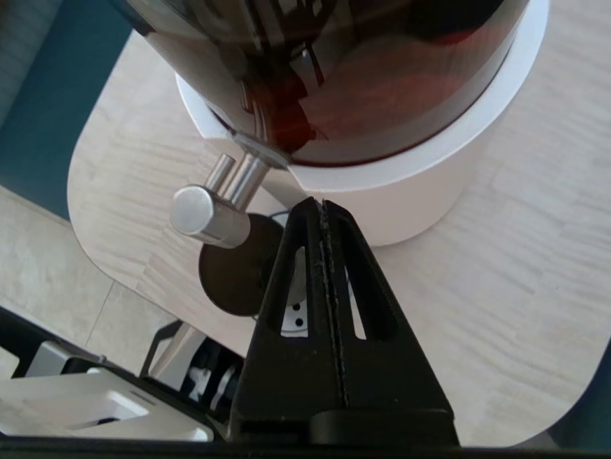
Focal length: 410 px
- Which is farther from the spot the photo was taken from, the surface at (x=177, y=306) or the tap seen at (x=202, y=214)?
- the surface at (x=177, y=306)
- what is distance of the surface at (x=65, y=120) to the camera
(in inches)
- 39.7 in
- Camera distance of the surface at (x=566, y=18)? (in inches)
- 16.8 in
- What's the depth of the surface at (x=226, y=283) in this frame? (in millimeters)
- 302 mm
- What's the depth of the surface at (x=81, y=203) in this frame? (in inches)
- 21.0 in
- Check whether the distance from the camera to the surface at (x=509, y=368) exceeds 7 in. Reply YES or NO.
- YES
